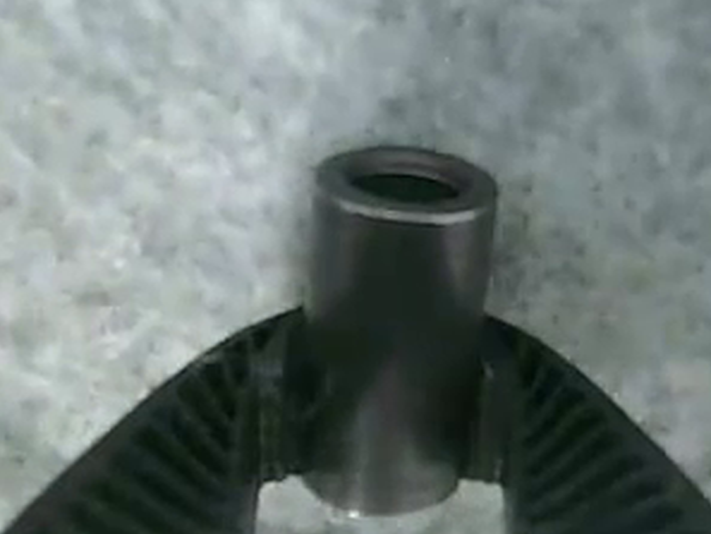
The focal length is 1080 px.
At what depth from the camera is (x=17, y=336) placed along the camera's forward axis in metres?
0.13

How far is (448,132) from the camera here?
11.3 cm

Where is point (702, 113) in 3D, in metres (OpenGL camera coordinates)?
(0.036, 0.016, -0.110)

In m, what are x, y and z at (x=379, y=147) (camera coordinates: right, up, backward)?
(0.002, 0.013, -0.113)

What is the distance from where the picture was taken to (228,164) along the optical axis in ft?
0.38

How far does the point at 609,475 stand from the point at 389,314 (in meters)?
0.03

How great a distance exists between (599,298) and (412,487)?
0.096 feet

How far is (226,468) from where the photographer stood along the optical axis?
10.3cm

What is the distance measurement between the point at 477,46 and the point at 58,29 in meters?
0.04

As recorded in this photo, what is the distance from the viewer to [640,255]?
0.12 m

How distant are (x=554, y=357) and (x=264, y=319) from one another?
0.106 ft

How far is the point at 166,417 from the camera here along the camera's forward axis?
0.347 ft

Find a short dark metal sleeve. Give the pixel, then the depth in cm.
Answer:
(396, 278), 10.1 cm

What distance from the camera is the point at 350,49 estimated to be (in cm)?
11.0

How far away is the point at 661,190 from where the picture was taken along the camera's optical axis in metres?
0.11
